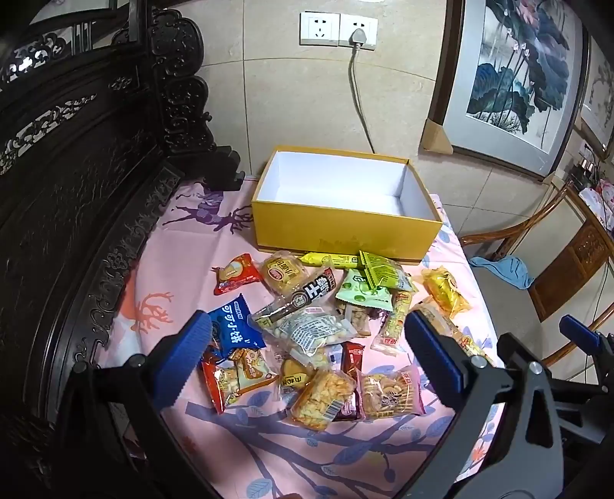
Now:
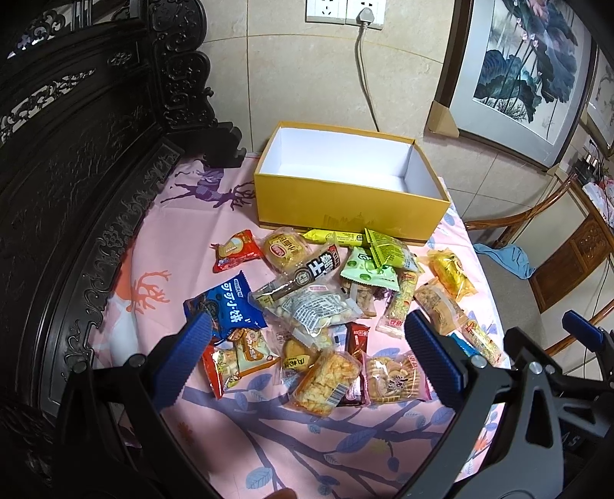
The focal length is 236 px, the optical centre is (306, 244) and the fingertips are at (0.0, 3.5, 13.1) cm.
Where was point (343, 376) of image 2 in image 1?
[337, 393]
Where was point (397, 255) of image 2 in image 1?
[391, 276]
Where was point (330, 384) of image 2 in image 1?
[325, 400]
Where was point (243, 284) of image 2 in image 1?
[243, 307]
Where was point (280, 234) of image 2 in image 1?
[278, 258]
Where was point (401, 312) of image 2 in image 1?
[395, 331]
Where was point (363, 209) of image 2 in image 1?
[357, 232]
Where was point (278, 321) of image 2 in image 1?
[276, 342]
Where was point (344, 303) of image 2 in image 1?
[339, 324]
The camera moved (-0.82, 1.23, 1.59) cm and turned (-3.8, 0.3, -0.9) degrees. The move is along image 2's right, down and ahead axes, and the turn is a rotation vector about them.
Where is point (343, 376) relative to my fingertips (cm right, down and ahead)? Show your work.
In image 1: (337, 393)
Lens distortion: too large to triangulate
Depth by eye ≈ 24.0 cm
Right of the camera ≈ 4.2 cm
Down from the camera ≈ 15.3 cm
Offset = (right, down, depth) - fingertips = (4.2, 15.3, 24.0) - (0.0, 3.5, 13.1) = (4.2, 11.8, 10.9) cm
If I closed now, would that point be between the fingertips? no
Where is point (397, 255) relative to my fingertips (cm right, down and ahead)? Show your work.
In image 1: (391, 276)
Lens distortion: small
Corrected for the turn = (391, 276) rotated by (3.8, -0.3, 0.9) degrees = (389, 261)
Parallax in x = 389 - 397 = -8 px, too small to triangulate
Depth by eye ≈ 34.8 cm
Right of the camera ≈ 14.1 cm
Down from the camera ≈ 1.7 cm
Offset = (right, down, depth) - fingertips = (14.1, 1.7, 34.8) - (0.0, 3.5, 13.1) = (14.1, -1.8, 21.7) cm
If I closed now, would that point be between the fingertips? no
